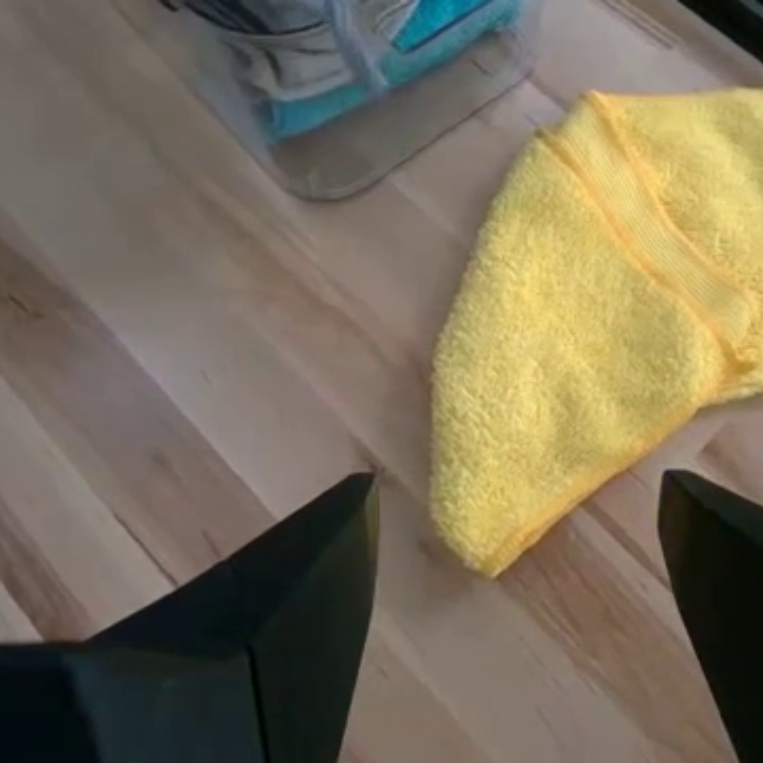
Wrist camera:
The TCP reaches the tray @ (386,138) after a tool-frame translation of 4.6 cm left, 5.1 cm up and 24.5 cm forward.
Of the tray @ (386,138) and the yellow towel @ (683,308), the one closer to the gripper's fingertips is the yellow towel.
